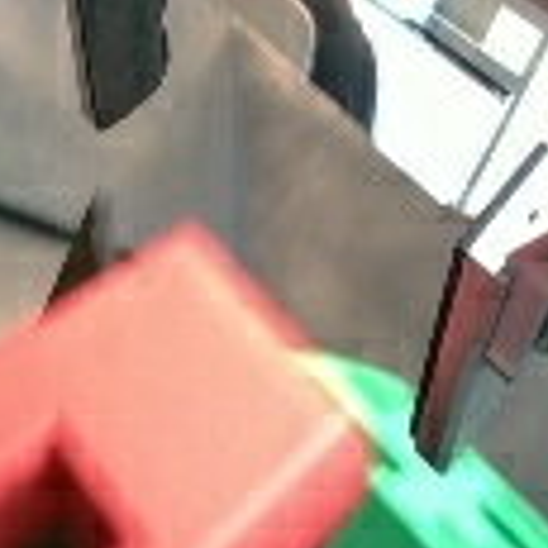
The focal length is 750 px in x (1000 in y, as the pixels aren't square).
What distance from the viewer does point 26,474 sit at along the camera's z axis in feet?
0.428

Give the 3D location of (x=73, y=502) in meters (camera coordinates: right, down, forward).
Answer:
(-0.038, 0.032, 0.136)

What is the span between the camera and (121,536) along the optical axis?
12.5 cm

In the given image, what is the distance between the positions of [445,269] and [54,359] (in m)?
0.500

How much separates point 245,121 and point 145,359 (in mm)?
549

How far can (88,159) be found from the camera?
0.469 m

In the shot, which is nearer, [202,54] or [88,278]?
[88,278]

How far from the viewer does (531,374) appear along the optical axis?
1.854 feet

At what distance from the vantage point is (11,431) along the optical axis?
132 millimetres

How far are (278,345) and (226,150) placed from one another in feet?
1.632

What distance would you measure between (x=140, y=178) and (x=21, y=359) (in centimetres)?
38.7

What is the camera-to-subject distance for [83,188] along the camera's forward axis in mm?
460

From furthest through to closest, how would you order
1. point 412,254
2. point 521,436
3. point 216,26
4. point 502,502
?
point 216,26 → point 412,254 → point 521,436 → point 502,502

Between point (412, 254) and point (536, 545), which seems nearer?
point (536, 545)

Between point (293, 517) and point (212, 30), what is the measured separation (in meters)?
0.556

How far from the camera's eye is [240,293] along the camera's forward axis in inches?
6.59

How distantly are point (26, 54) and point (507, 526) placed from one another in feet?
1.092

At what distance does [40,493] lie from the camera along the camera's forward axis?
134 mm

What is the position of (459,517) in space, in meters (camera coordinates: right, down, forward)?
(0.082, 0.081, 0.328)

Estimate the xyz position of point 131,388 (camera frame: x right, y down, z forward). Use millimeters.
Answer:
(-28, 17, 143)

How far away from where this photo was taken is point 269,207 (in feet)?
2.171

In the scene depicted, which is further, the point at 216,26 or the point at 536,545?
the point at 216,26

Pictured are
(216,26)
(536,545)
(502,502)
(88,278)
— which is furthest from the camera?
(216,26)
